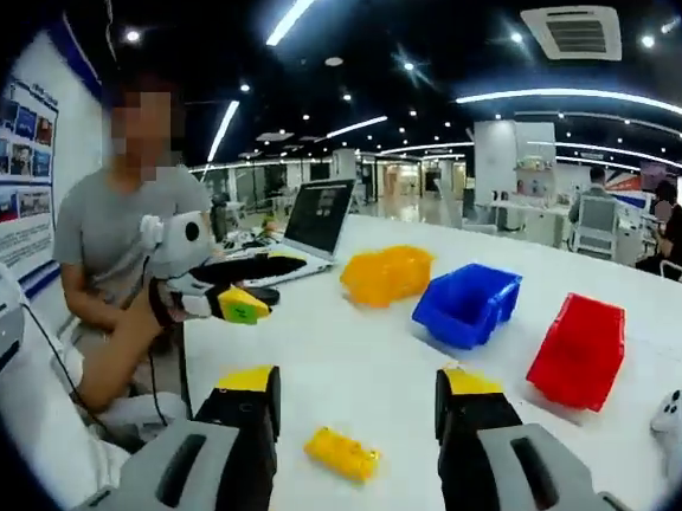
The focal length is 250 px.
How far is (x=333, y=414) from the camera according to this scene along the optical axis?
0.752 ft

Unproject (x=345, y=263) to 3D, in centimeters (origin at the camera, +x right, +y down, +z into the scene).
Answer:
(1.2, 2.2, 72.4)

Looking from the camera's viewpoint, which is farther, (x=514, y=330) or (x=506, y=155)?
(x=506, y=155)

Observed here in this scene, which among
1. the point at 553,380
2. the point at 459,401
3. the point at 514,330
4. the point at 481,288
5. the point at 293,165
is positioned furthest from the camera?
the point at 293,165

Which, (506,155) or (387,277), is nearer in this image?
(387,277)

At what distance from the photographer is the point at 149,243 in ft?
0.727

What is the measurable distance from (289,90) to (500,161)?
4218 mm

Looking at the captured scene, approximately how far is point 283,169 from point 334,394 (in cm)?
552.7

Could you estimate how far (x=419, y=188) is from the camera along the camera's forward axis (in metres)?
5.031

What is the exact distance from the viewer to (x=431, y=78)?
2.823m

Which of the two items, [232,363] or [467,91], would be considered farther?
[467,91]

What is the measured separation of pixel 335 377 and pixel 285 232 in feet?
2.322

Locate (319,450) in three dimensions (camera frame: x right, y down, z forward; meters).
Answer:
(-0.022, 0.167, 0.166)

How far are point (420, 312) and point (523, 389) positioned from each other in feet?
0.633

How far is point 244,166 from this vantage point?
510.0cm

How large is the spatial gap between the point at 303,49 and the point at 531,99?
3779mm

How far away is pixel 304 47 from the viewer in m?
2.183

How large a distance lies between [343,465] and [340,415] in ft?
0.252

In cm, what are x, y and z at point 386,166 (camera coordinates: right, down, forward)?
(96.2, -192.3, 506.8)

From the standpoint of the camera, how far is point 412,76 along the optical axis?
111.57 inches

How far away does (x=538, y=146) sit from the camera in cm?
265.2

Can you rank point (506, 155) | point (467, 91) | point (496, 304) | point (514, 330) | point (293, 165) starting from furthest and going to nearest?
point (293, 165)
point (506, 155)
point (467, 91)
point (514, 330)
point (496, 304)

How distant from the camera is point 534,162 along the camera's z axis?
2.719 m
